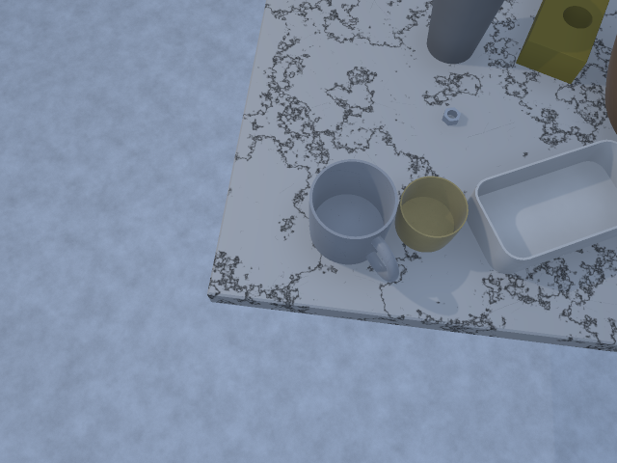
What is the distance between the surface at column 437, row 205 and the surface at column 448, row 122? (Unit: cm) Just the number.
10
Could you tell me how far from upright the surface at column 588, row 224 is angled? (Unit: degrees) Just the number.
90
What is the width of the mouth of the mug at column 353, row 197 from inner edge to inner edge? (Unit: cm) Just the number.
7
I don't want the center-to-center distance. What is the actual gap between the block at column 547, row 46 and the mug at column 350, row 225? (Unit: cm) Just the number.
24
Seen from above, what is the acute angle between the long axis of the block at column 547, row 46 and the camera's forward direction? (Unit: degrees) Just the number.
25
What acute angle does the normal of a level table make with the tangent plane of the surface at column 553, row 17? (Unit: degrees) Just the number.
90
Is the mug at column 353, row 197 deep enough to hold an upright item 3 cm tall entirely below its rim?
Yes
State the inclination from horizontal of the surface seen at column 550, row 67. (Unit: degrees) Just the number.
90
